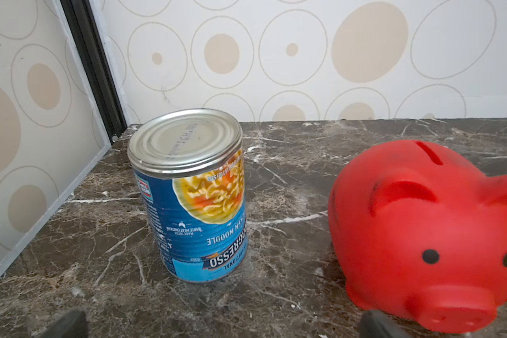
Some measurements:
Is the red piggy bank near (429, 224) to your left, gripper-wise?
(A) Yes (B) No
(B)
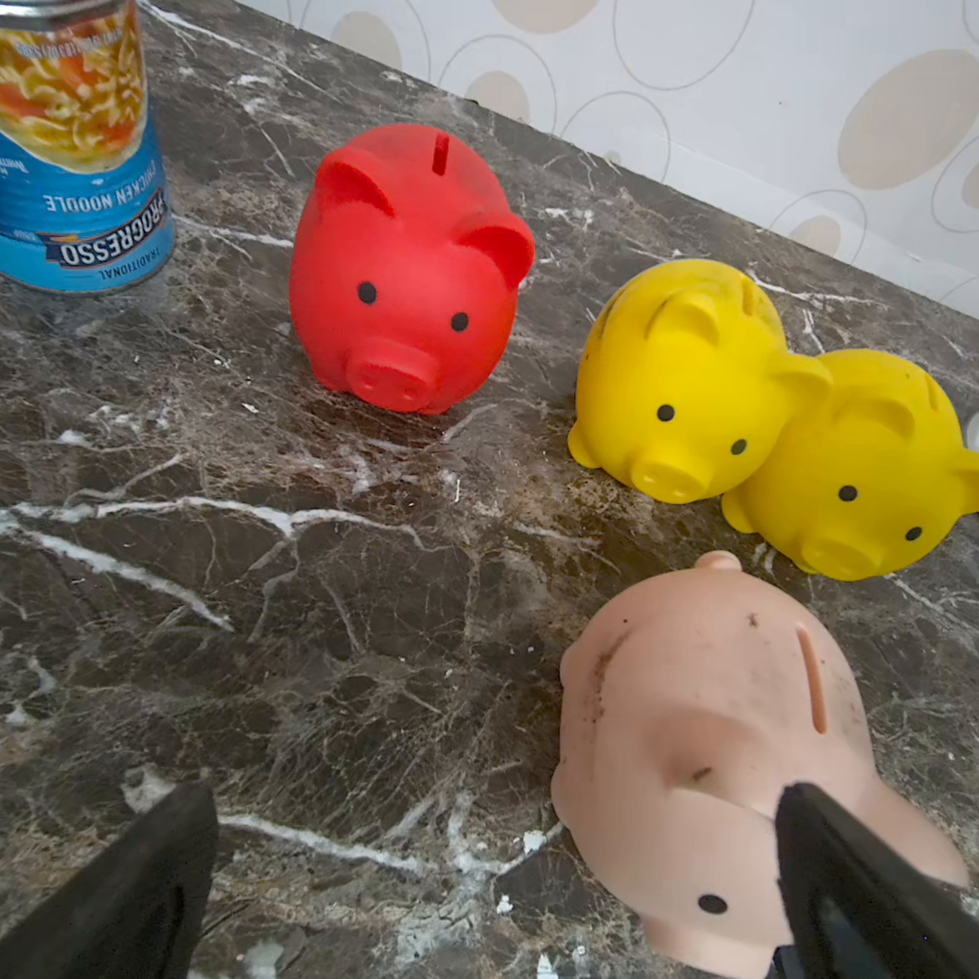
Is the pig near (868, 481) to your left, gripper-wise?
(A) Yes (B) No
(B)
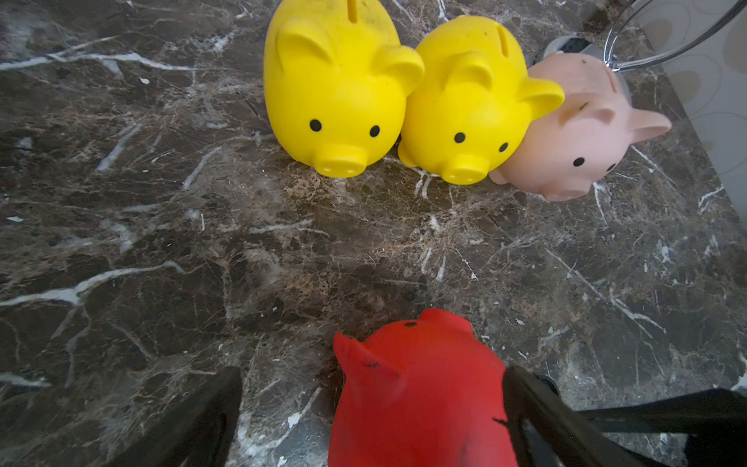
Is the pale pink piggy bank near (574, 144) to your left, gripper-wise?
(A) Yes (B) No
(B)
